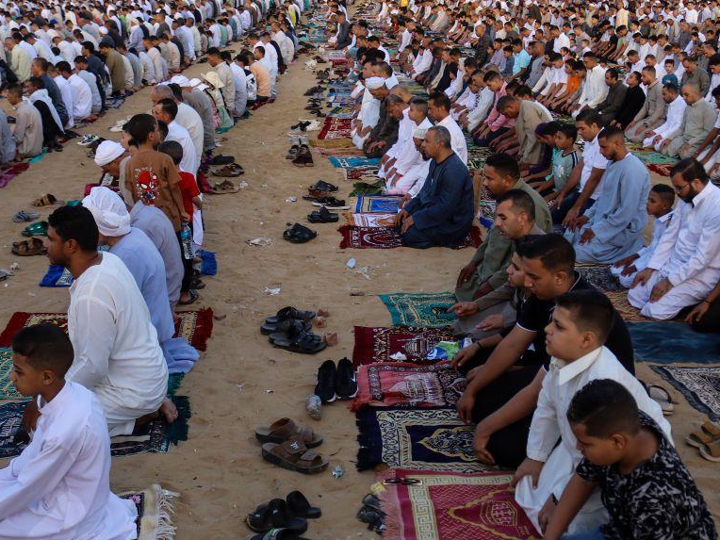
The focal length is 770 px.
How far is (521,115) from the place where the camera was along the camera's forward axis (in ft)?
30.4

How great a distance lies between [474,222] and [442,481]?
4507 millimetres

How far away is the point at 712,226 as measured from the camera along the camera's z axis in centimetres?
583

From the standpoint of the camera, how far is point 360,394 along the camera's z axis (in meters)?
4.80

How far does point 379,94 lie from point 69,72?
5492 millimetres

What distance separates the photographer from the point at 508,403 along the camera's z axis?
3.92 meters

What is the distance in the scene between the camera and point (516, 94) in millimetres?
10123

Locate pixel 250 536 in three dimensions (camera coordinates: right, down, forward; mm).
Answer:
(-515, 1254, 3630)

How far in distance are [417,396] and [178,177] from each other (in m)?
2.71

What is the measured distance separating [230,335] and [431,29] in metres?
23.0

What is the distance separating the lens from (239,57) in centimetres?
1417

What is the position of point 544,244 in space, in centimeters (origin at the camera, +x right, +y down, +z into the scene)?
(91, -13, 376)

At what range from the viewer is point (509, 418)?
391 centimetres

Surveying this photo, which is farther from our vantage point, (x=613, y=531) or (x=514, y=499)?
(x=514, y=499)

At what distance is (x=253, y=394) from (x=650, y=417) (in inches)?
108

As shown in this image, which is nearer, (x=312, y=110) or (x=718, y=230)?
(x=718, y=230)

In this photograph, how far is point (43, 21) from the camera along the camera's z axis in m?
19.6

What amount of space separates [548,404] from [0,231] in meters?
6.56

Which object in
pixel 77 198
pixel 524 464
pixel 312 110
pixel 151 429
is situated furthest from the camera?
pixel 312 110

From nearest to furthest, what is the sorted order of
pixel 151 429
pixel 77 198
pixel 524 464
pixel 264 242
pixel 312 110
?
pixel 524 464, pixel 151 429, pixel 264 242, pixel 77 198, pixel 312 110

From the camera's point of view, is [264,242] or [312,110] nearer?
[264,242]

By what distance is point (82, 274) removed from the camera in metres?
4.05

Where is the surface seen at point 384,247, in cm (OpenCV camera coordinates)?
(24, -22, 752)
